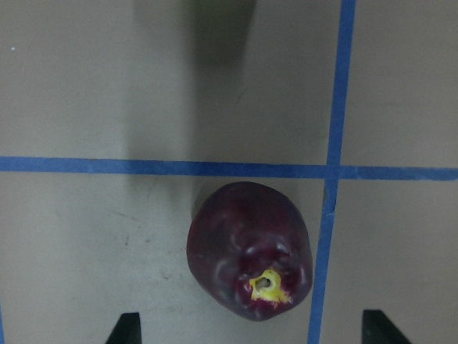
**which way in the cam pic up or down so the jaws face the maroon apple located at (248, 252)**
up

**From the fingertips, how far forward (along the gripper axis) is the maroon apple located at (248, 252), in cm? Digits only.**
3.2

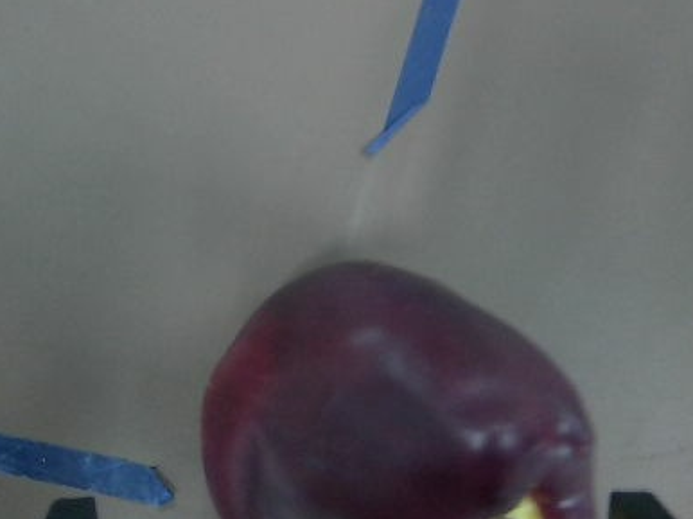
**which way in the cam pic up or down so the jaws face the maroon apple located at (395, 399)**
up

**From the fingertips, how far forward (along the gripper axis) is the maroon apple located at (395, 399), in cm? Digits only.**
2.7

